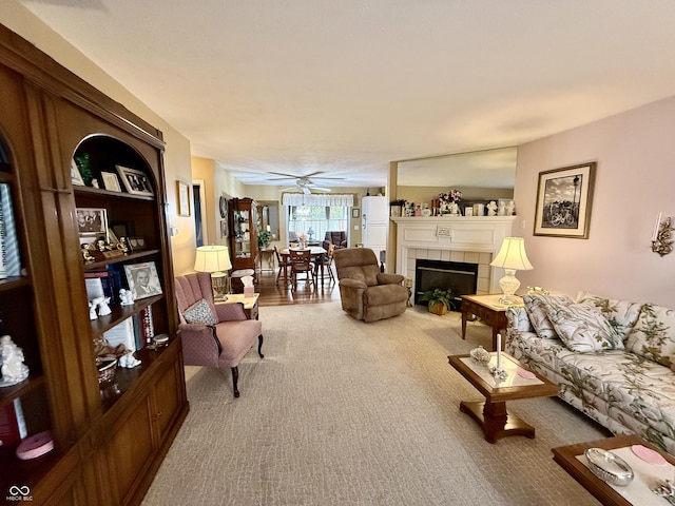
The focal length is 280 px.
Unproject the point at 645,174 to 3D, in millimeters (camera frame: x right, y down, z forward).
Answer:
(2568, -654, 2342)

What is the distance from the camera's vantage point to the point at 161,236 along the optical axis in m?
1.84

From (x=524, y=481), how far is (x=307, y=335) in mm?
2409

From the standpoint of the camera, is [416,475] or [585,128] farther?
[585,128]

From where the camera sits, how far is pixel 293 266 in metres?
5.65

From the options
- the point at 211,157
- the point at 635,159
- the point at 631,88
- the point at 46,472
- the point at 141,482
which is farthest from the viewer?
the point at 211,157

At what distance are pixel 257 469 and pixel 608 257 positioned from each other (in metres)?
3.37

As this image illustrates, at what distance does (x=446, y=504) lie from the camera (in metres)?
1.43

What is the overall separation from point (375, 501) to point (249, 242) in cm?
489

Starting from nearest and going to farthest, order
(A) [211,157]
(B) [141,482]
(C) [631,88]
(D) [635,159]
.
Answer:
1. (B) [141,482]
2. (C) [631,88]
3. (D) [635,159]
4. (A) [211,157]

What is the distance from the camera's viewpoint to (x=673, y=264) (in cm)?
219

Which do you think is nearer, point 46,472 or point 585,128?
point 46,472

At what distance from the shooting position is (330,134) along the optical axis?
3.15 metres

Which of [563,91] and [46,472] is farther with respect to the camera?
[563,91]

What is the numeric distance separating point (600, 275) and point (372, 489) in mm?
2818

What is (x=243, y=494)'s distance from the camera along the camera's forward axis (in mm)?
1485

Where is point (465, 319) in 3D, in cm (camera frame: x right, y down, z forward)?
(155, 81, 340)

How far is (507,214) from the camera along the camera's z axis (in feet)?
12.2

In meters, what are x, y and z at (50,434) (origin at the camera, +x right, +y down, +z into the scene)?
(-1.05, 0.66, 1.03)

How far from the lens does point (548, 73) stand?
5.87 ft

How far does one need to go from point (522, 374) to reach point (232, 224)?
5.09m

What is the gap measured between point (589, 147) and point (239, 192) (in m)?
6.59

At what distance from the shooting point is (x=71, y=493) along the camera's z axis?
1.02 meters
